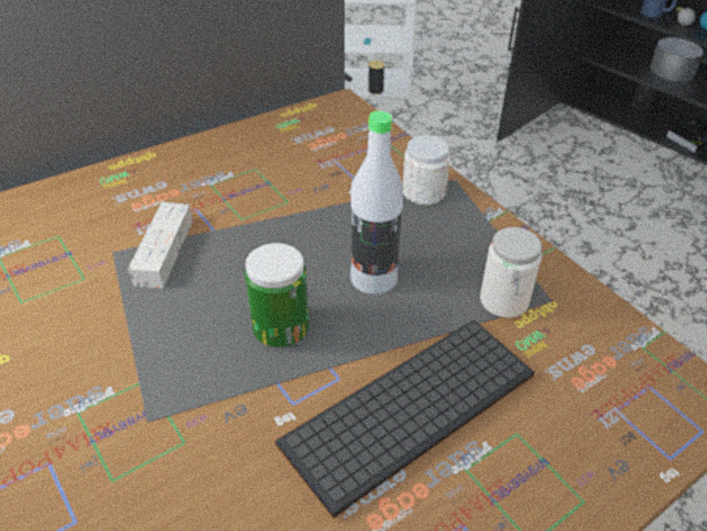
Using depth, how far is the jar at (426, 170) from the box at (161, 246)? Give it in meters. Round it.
0.47 m
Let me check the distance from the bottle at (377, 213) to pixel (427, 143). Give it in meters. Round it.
0.30 m
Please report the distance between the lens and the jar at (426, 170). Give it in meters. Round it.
1.22 m
